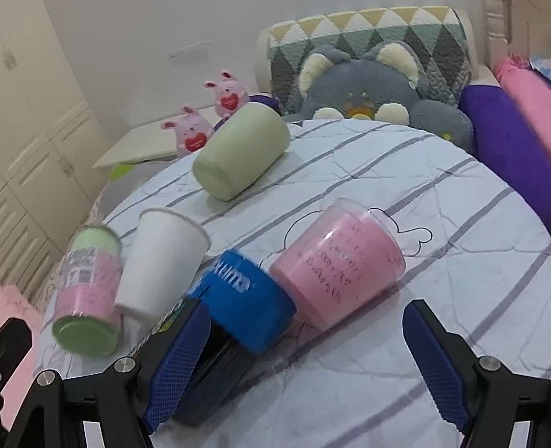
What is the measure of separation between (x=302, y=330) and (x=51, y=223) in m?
1.865

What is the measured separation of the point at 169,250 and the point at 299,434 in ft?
0.528

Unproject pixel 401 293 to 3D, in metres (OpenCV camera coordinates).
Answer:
(0.085, 0.048, 0.191)

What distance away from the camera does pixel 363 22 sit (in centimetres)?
76.9

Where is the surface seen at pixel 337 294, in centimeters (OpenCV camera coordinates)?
(3.5, 4.0, 16.8)

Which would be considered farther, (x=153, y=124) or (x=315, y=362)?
(x=153, y=124)

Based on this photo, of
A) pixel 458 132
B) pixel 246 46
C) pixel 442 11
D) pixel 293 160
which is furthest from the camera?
pixel 246 46

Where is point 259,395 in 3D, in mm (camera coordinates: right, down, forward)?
(-12, 109, 171)

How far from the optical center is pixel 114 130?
5.710 feet

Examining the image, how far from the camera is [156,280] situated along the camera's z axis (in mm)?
215

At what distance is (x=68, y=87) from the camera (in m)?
1.448

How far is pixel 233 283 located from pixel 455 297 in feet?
0.474

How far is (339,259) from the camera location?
0.552 feet

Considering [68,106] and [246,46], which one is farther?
[68,106]

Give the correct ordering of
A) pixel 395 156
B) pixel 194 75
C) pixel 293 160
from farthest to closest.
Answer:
1. pixel 194 75
2. pixel 293 160
3. pixel 395 156

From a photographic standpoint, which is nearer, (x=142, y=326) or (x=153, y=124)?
(x=142, y=326)

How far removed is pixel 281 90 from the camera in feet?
3.087

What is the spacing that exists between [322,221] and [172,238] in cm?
12.0

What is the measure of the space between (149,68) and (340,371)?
63.27 inches

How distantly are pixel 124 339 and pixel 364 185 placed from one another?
0.267m

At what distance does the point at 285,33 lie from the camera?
885 mm

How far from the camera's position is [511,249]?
177mm

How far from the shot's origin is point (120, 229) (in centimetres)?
36.7
